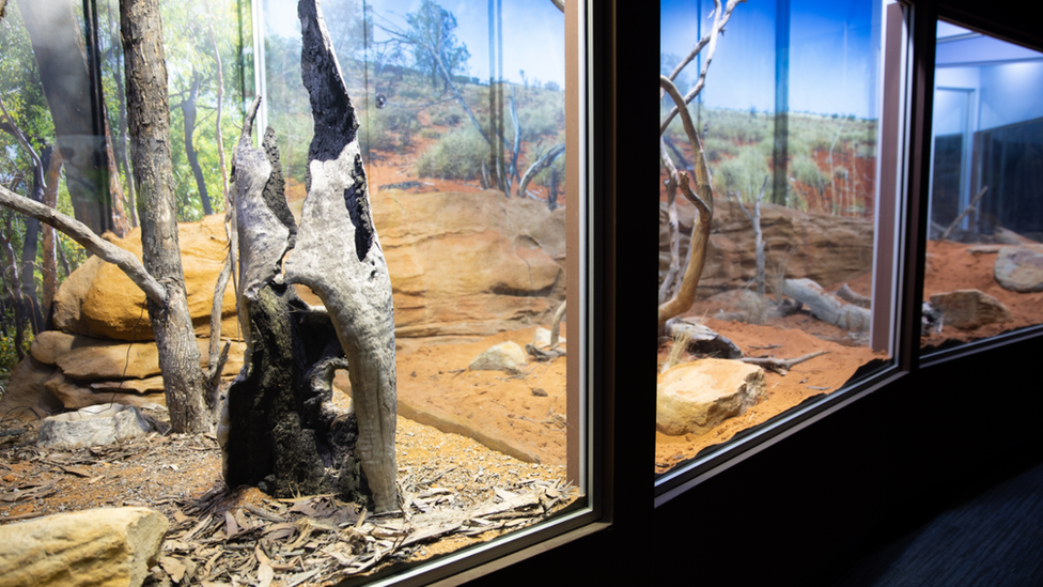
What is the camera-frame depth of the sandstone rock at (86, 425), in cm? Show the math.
Opposite edges: (37, 442), (149, 424)
Actual size parallel to the image plane ≈ 29.2 cm
Apparent size = √((149 − 37)² + (442 − 424)²) = 113 px
Focal length ≈ 540 px
Depth = focal length × actual size ÷ apparent size = 540 × 29.2 ÷ 113 = 139.5 cm
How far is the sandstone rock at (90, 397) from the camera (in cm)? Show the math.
Opposite edges: (45, 381), (164, 405)
Actual size parallel to the image plane ≈ 32.1 cm
Apparent size = √((164 − 45)² + (405 − 381)²) = 121 px
Depth = focal length × actual size ÷ apparent size = 540 × 32.1 ÷ 121 = 143.3 cm
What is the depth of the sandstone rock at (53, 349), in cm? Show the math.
Opposite edges: (30, 346), (74, 346)
Actual size parallel to the image plane ≈ 10.6 cm
Apparent size = 74 − 30 = 44 px
Depth = focal length × actual size ÷ apparent size = 540 × 10.6 ÷ 44 = 130.1 cm
